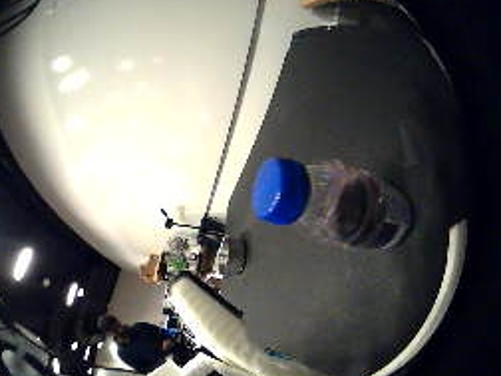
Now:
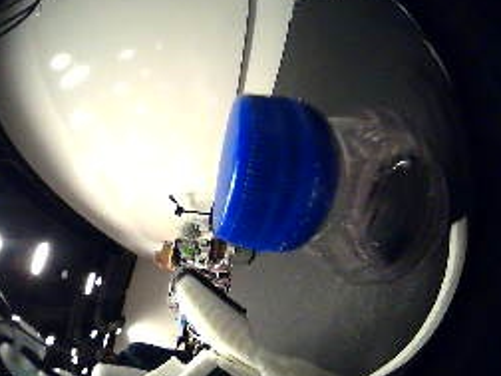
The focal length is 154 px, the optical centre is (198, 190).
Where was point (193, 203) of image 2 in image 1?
[183, 217]
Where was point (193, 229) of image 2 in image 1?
[181, 243]
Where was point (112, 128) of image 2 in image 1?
[108, 137]
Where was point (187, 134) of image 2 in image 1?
[182, 149]
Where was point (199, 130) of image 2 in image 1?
[194, 146]
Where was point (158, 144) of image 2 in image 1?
[152, 156]
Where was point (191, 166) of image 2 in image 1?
[184, 179]
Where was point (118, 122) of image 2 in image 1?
[115, 132]
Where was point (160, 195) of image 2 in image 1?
[148, 207]
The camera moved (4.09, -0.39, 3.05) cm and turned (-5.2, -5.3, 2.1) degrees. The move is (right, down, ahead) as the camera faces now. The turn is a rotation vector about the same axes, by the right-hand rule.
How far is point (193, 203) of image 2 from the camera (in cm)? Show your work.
Match in image 1: (183, 217)
Lens distortion: small
With the camera's turn undone = (183, 217) rotated by (5.2, 5.3, -2.1) degrees = (198, 203)
Parallax in x = 198 - 193 = 5 px, too small to triangulate
Depth ≈ 149.7 cm
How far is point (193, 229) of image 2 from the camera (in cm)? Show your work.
Match in image 1: (181, 243)
Lens distortion: small
With the camera's turn undone = (181, 243) rotated by (5.2, 5.3, -2.1) degrees = (197, 228)
Parallax in x = 197 - 193 = 4 px, too small to triangulate
Depth ≈ 171.4 cm
